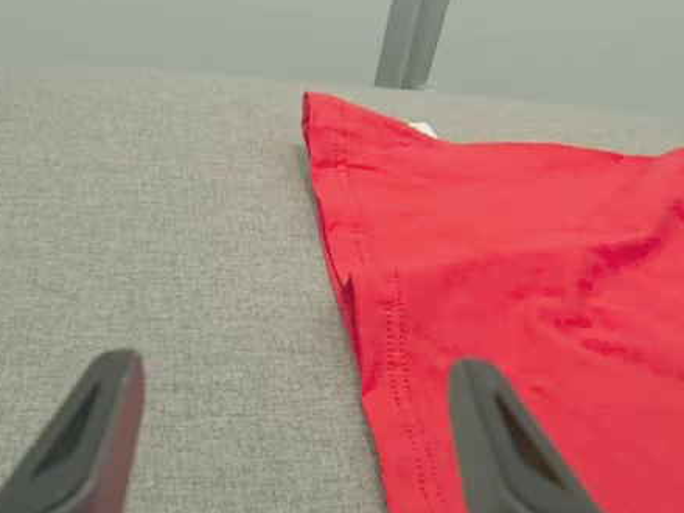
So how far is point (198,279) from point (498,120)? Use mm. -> 243
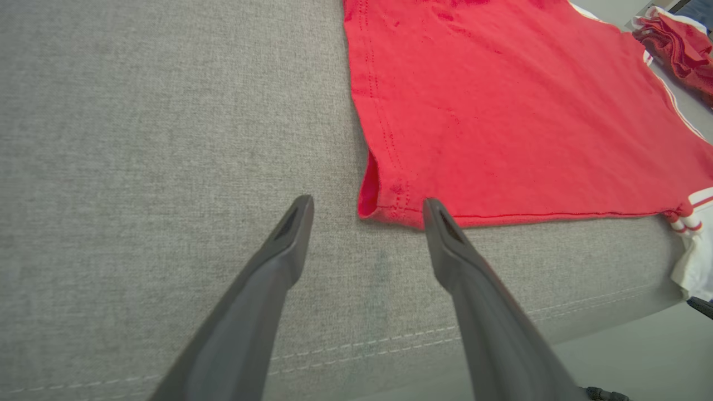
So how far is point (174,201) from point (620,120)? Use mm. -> 352
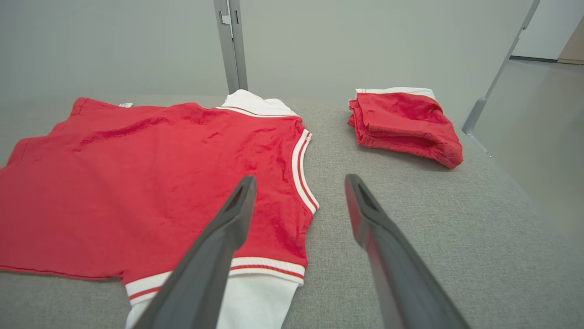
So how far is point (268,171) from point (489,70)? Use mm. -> 957
